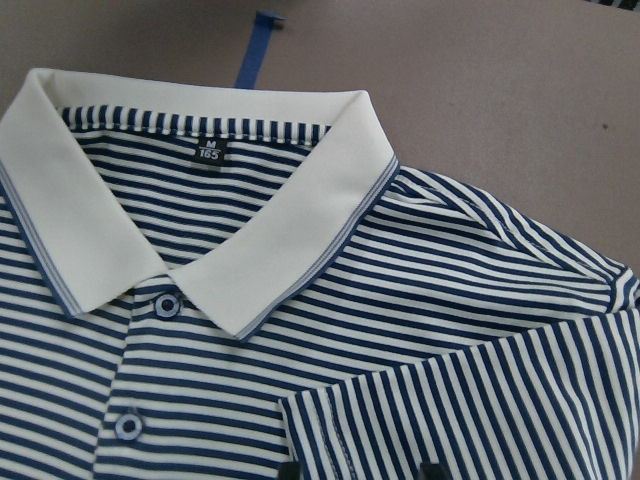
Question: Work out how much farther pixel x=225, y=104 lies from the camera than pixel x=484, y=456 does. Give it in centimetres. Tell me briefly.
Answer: Roughly 4.1 centimetres.

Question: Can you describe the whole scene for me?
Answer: A navy and white striped shirt with a white collar is laid out on a plain brownish surface, with one sleeve folded across its front. A strip of blue tape is stuck to the surface above it. Two dark gripper tips peek in at the bottom edge.

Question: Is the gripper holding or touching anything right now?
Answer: Only the dark tips of the gripper show at the bottom edge, over the striped shirt, and they don't appear to be gripping anything.

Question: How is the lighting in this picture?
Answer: Somewhat dim, but clear enough to see

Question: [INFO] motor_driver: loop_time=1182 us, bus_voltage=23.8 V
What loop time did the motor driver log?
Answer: The motor driver logged a loop time of 1182 us.

